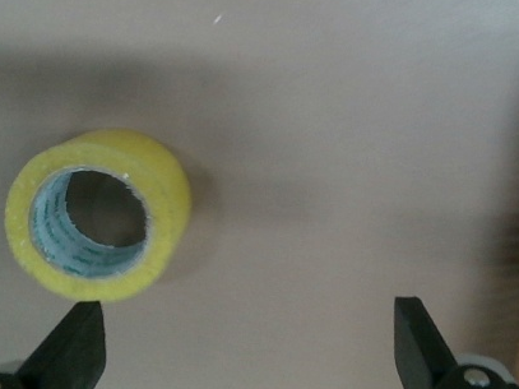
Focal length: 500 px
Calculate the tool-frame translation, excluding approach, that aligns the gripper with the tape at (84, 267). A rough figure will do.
Move the gripper 12 centimetres left and 5 centimetres down.
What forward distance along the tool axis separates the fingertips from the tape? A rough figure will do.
The tape is 16 centimetres ahead.
